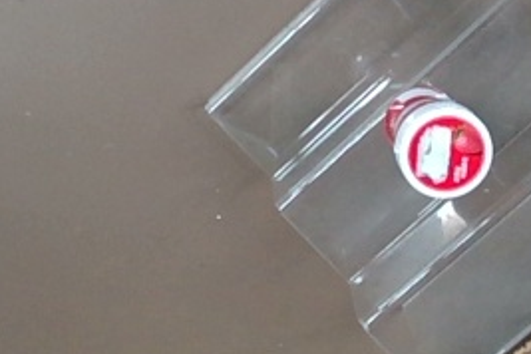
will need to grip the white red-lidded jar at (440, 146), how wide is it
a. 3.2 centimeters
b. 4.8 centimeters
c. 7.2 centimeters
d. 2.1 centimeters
b. 4.8 centimeters
